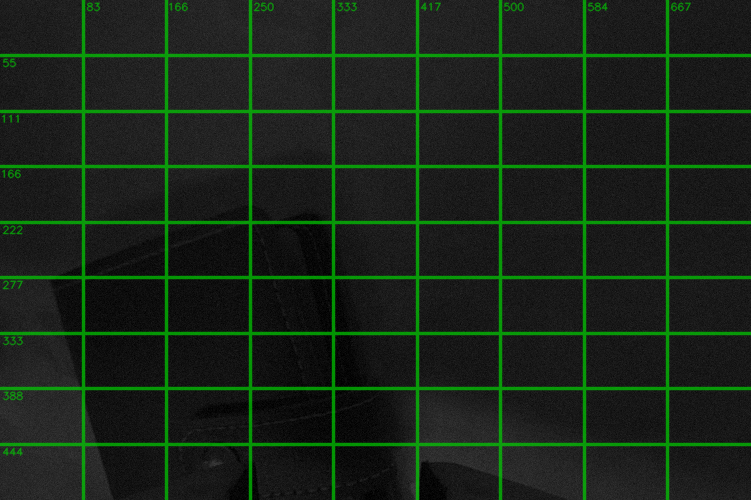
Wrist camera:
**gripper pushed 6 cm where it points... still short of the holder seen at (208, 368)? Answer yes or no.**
No.

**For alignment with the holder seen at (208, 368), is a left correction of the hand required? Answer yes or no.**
Yes.

